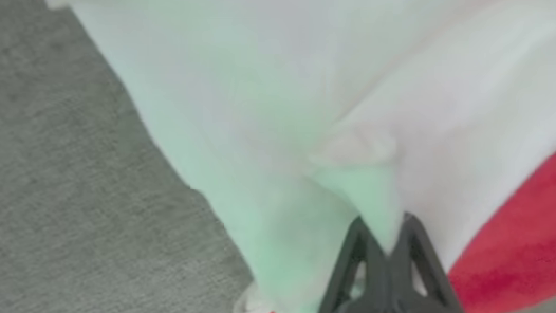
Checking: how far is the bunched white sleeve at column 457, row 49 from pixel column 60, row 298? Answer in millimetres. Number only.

142

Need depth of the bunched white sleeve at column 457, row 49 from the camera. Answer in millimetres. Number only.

110

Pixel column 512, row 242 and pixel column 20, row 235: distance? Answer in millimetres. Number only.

148

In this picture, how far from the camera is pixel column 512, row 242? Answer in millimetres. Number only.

157

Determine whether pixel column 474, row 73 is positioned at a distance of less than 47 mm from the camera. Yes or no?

No.

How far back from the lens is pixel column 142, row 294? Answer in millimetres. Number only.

175

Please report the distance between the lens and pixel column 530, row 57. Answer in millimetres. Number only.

110

